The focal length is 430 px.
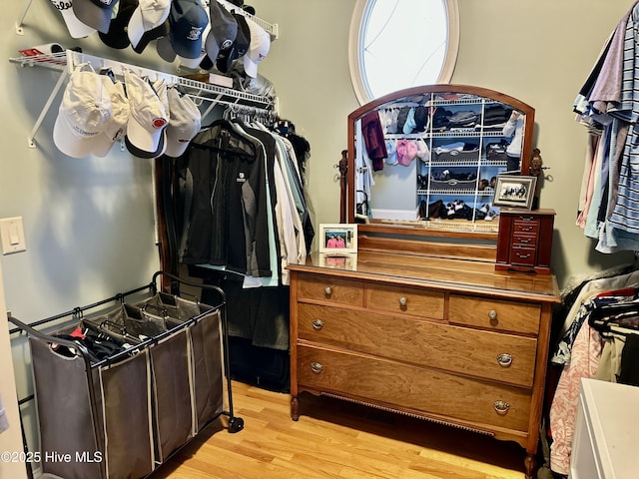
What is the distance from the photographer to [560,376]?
179 cm

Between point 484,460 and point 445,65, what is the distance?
194 cm

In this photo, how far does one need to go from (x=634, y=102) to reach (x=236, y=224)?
1728mm

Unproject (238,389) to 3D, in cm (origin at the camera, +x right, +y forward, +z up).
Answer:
(-49, 259, -90)

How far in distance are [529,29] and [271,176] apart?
1.43m

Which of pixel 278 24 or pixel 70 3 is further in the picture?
pixel 278 24

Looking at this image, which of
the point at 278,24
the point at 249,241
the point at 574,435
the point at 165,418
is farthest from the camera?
the point at 278,24

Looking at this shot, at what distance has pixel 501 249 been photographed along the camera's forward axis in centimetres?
202

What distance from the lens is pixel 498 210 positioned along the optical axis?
219 centimetres

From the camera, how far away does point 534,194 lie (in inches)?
82.4

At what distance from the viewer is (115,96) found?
62.3 inches

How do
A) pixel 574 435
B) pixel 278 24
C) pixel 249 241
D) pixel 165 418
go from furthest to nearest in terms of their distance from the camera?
1. pixel 278 24
2. pixel 249 241
3. pixel 165 418
4. pixel 574 435

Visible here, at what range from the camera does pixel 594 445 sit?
3.61ft

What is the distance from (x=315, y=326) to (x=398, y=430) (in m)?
0.69

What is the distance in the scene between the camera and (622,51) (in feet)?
4.94

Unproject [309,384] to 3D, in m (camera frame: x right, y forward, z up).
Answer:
(-0.05, 2.22, -0.74)

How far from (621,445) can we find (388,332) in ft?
3.36

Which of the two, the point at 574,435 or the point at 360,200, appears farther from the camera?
the point at 360,200

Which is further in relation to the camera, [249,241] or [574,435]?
[249,241]

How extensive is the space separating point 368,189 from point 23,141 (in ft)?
5.42

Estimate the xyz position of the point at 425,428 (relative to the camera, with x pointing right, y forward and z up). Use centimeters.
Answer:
(55, 223, -97)

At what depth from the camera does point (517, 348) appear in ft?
5.81

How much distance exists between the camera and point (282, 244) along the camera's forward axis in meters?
2.21
